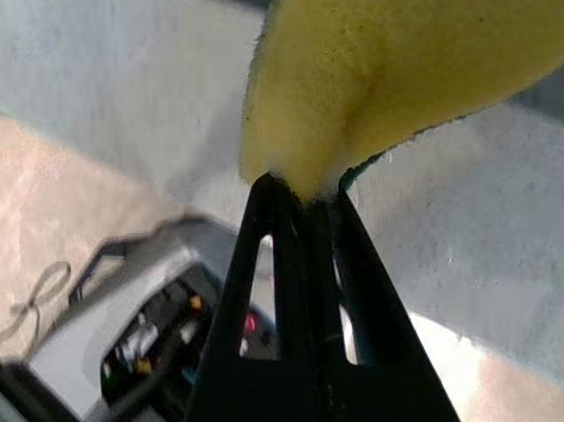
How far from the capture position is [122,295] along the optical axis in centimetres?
98.8

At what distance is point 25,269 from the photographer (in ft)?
4.40

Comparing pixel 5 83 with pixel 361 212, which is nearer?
pixel 361 212

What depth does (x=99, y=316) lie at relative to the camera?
1.00 metres

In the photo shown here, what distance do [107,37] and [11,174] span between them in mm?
1189

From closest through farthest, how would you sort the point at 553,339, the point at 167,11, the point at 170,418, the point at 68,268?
the point at 553,339 < the point at 167,11 < the point at 170,418 < the point at 68,268

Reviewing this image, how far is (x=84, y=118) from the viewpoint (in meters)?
0.29

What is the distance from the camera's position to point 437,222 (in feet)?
0.81

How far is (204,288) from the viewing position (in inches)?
38.17

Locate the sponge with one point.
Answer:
[436,17]

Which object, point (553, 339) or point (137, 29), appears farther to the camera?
point (137, 29)

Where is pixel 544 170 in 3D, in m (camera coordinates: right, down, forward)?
(0.104, -0.016, 0.236)

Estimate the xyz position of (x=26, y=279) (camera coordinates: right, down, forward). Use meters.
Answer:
(-0.619, 0.166, 1.341)

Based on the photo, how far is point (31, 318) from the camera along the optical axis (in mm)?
1342

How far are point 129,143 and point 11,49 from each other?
90 mm

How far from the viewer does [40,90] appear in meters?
0.30

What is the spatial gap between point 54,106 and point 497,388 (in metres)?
1.01

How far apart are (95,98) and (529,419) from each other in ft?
3.40
